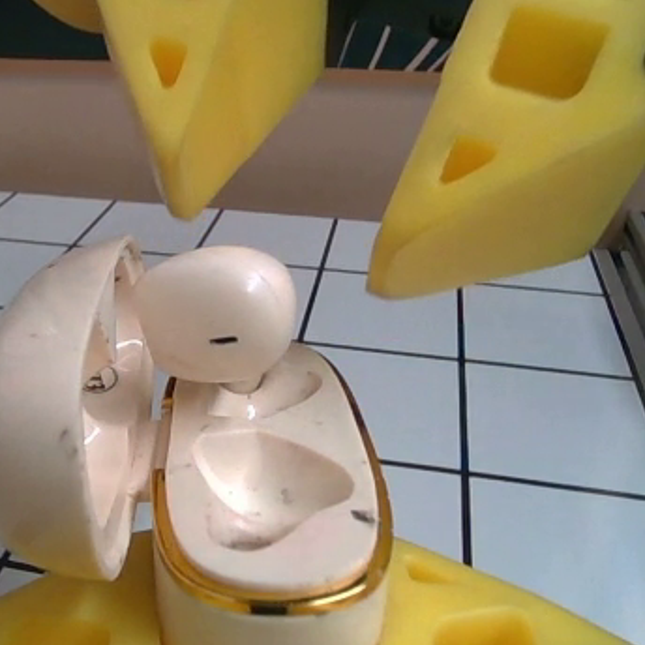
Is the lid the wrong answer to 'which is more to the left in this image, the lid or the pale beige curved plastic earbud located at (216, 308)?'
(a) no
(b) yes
a
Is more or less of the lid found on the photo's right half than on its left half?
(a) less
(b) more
a
